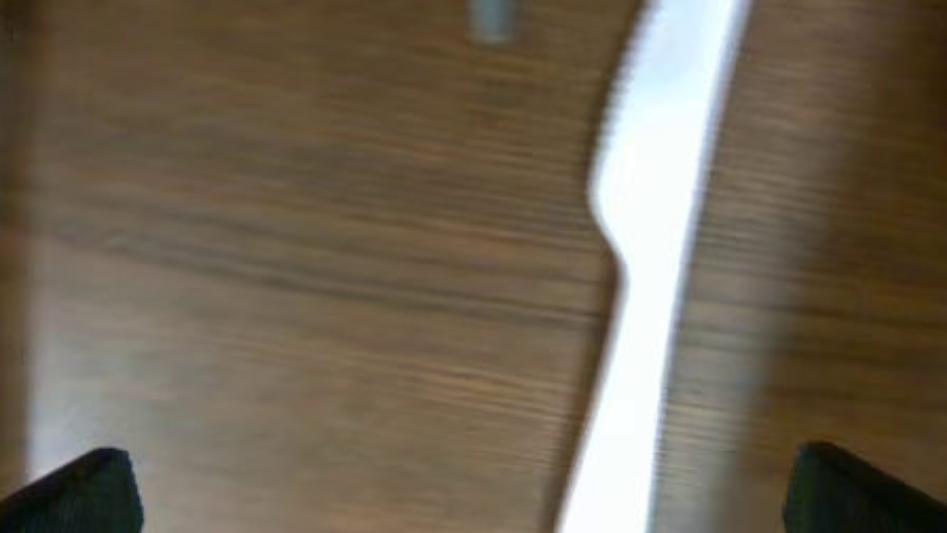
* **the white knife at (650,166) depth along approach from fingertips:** 7.4 cm
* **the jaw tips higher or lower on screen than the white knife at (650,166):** lower
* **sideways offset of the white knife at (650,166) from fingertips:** 4.1 cm to the right
